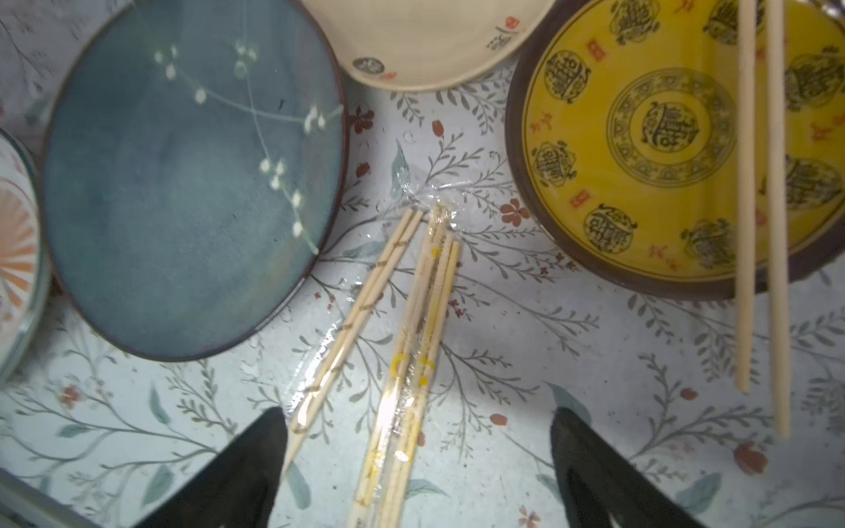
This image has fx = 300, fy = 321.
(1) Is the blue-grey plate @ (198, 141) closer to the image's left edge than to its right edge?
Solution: yes
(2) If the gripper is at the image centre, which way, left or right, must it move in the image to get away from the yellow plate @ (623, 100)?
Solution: left
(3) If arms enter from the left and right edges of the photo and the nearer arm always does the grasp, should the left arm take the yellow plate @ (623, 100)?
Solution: no
